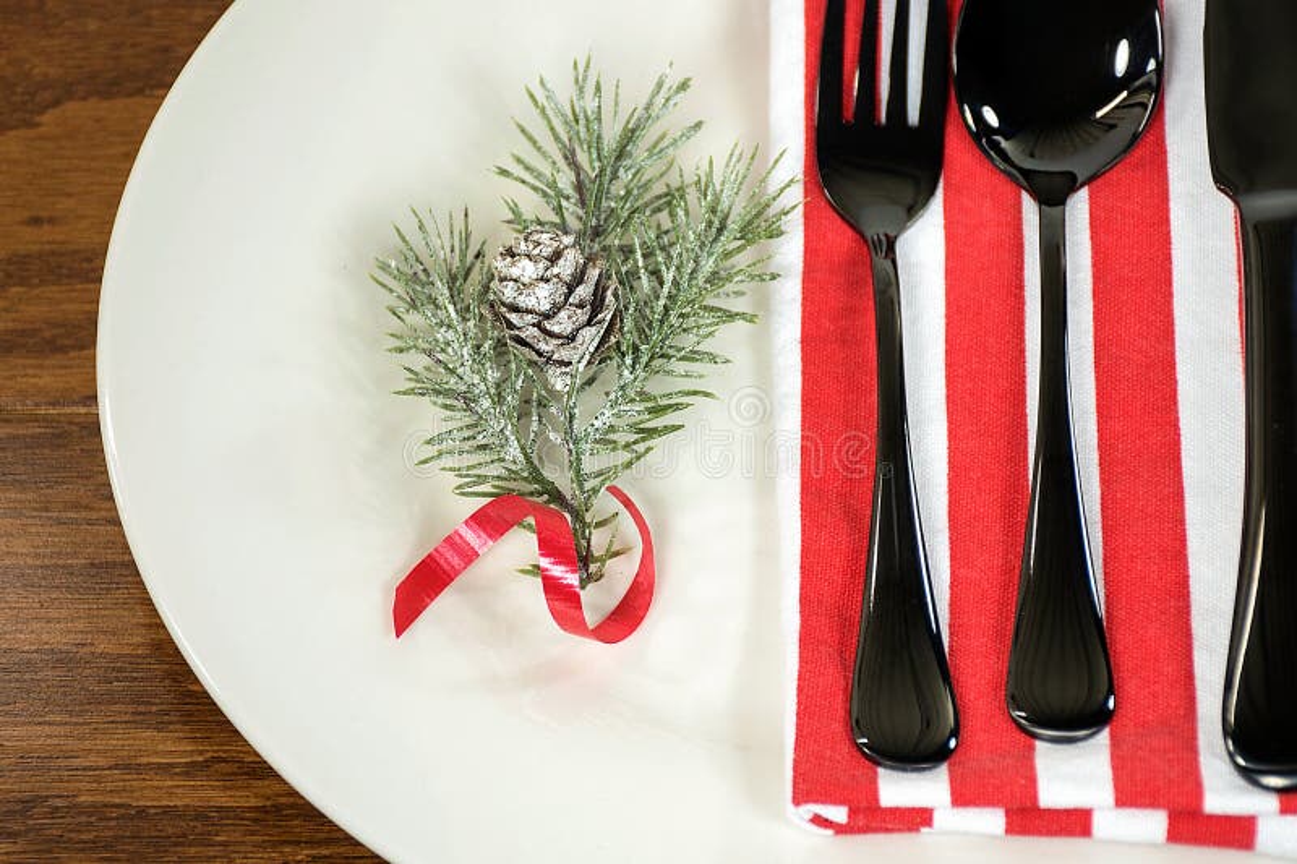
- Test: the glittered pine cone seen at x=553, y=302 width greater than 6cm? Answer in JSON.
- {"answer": false}
